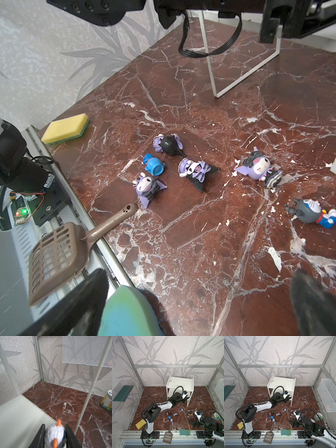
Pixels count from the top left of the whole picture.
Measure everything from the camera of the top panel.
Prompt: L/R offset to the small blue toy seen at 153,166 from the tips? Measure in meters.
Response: left by 0.075 meters

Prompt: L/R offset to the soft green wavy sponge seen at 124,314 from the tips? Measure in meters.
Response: left by 0.083 meters

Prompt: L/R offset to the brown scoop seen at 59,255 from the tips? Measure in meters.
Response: left by 0.210 meters

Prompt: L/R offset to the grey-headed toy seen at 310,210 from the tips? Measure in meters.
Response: right by 0.143 meters

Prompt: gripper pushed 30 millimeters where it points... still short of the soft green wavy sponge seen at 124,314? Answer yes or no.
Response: yes

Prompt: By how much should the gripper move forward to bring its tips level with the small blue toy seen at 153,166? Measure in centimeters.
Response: about 25.2 centimeters

